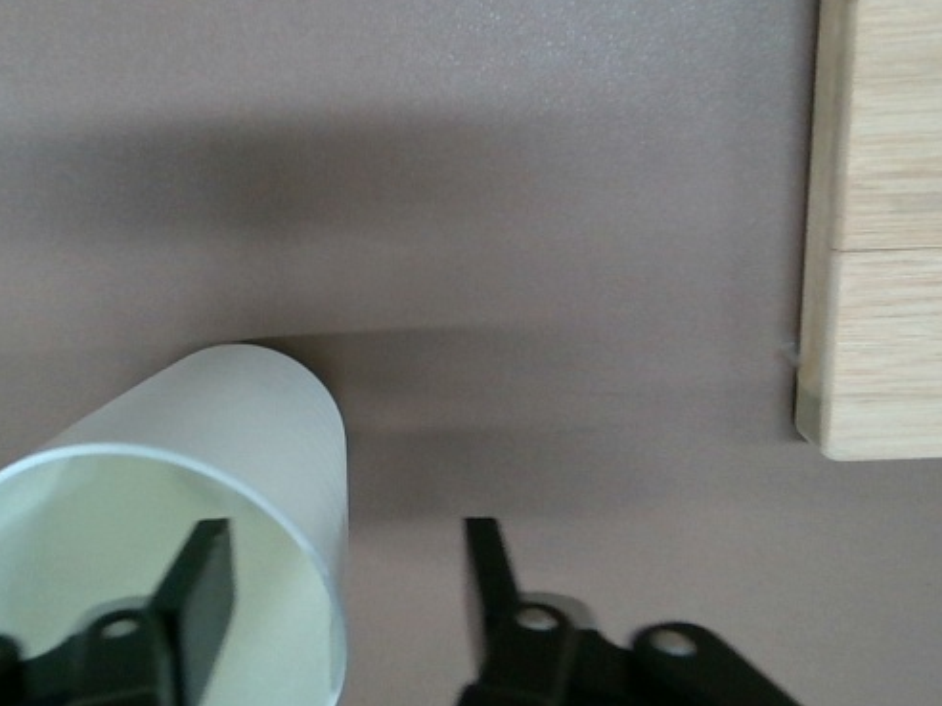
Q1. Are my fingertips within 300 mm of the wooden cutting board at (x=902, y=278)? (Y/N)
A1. Y

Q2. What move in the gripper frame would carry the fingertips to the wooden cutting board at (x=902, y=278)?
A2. right by 131 mm, up by 59 mm and forward by 15 mm

